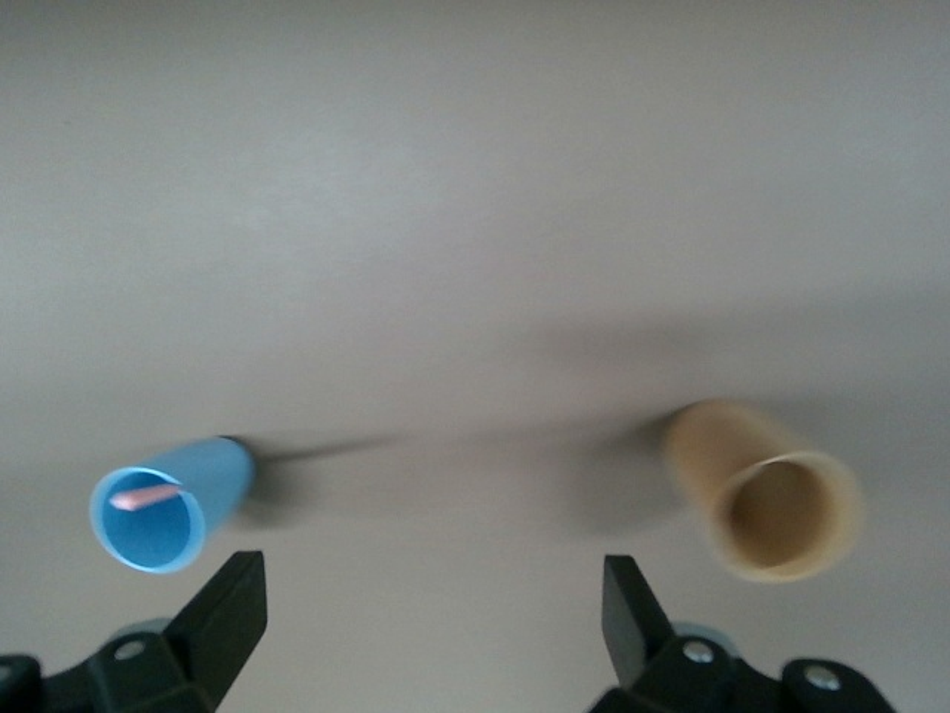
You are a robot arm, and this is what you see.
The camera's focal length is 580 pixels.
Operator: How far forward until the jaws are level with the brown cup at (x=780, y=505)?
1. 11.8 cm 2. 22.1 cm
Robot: 2
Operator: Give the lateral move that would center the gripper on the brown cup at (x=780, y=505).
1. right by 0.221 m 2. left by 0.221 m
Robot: 1
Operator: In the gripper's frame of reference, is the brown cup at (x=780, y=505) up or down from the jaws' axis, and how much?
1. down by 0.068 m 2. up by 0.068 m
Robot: 1
